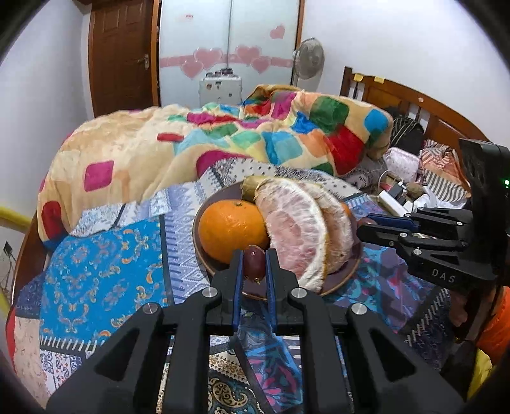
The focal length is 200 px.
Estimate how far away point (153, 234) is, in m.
0.221
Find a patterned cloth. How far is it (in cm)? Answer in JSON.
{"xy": [123, 155], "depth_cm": 40.9}
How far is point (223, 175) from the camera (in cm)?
36.7
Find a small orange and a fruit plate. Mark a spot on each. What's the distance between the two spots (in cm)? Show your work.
Small orange: at (231, 224), depth ≈ 16.0 cm
Fruit plate: at (255, 291), depth ≈ 15.3 cm
Gap across the image ≈ 5.9 cm
Depth gap = 16.0 − 15.3 = 0.7 cm
Straight-line distance = √(gap across the image² + depth gap²) = √(5.9² + 0.7²) = 5.9 cm
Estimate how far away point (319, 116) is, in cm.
65.2
